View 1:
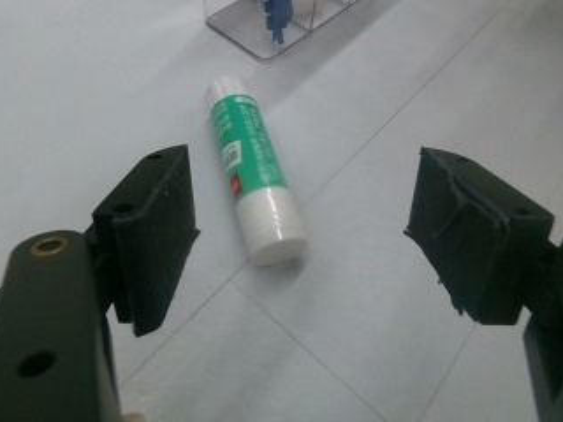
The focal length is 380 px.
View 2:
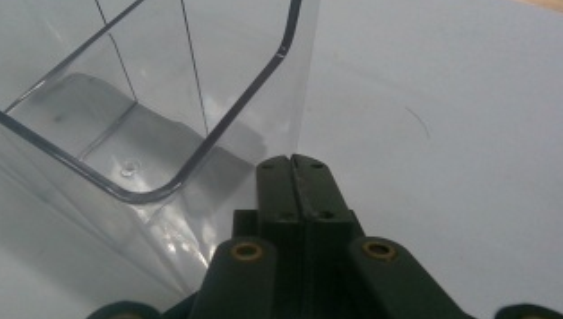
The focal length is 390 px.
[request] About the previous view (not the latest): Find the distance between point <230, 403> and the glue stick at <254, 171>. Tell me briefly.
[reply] About 9.3 centimeters.
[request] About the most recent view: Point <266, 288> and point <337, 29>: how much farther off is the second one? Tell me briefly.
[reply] Roughly 15.0 centimeters.
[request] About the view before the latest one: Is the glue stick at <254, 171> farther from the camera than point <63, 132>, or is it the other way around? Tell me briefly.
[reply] Looks like point <63, 132>.
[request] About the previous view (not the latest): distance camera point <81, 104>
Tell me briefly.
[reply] Maybe 21.0 centimeters.
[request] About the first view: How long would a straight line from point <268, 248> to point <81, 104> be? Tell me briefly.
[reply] About 14.1 centimeters.
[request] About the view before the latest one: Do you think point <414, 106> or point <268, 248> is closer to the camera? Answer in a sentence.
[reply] The closer one is point <268, 248>.
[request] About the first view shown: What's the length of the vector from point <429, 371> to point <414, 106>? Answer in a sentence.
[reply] It's about 14.6 centimeters.
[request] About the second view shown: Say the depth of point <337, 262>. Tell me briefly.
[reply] About 7.7 centimeters from the camera.
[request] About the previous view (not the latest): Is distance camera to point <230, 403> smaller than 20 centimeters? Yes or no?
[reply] yes
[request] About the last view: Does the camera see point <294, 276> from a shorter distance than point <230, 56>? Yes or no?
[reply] yes
